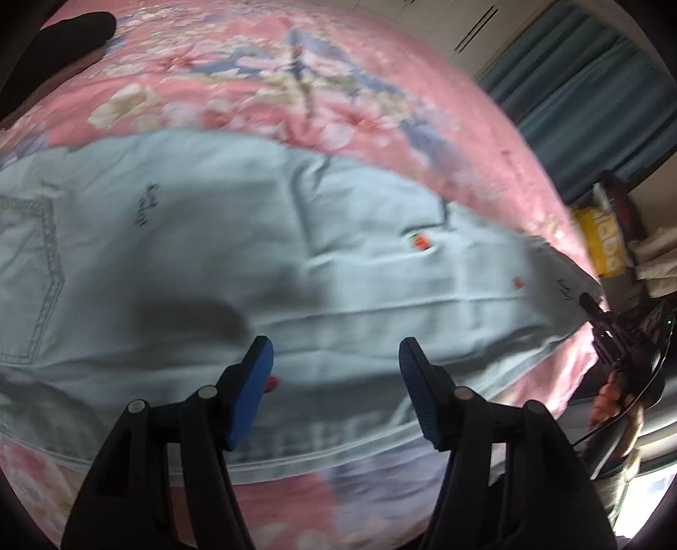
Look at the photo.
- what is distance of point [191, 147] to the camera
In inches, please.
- Its depth is about 5.3 inches.
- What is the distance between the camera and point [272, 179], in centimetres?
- Point [272, 179] sits about 16.0 centimetres away.
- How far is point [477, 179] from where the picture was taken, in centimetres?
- Estimated at 31.6 centimetres.
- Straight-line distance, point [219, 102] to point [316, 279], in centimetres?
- Approximately 19.3 centimetres.
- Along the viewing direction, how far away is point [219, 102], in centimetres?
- I'd say 18.2 centimetres.
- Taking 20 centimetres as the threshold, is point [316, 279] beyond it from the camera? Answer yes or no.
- No.
